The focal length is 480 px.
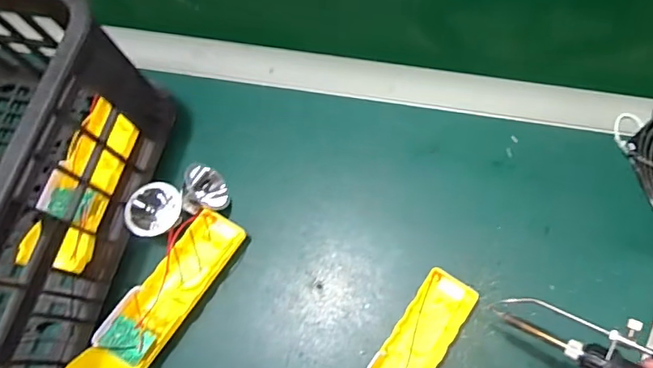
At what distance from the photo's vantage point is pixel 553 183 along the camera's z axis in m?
0.395

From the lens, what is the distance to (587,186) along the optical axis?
39.0 cm

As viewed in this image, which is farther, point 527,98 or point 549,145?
point 527,98

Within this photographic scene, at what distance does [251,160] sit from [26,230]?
17.6 centimetres

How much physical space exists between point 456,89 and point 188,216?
0.911 feet

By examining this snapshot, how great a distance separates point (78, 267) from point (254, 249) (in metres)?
0.131

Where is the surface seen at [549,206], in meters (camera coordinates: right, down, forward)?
(0.195, 0.020, 0.389)

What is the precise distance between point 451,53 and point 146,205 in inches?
37.29

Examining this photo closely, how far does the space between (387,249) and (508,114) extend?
0.174 metres

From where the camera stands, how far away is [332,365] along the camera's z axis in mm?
375

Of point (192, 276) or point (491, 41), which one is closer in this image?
point (192, 276)

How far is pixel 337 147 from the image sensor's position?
1.480 ft

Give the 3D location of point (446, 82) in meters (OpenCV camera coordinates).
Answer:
(0.126, -0.105, 0.482)

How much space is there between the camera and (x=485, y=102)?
0.449 m

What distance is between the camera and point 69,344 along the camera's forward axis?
406mm

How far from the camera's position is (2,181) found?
1.037 feet

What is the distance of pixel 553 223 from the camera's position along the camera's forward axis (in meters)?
0.384

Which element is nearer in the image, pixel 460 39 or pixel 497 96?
pixel 497 96

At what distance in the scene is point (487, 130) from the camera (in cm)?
42.7

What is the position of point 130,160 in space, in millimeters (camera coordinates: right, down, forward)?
(-166, -20, 452)

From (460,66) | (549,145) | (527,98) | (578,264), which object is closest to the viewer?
(578,264)

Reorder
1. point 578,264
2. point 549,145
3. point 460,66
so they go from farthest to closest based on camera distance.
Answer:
point 460,66 → point 549,145 → point 578,264

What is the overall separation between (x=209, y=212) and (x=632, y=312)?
36.0 centimetres
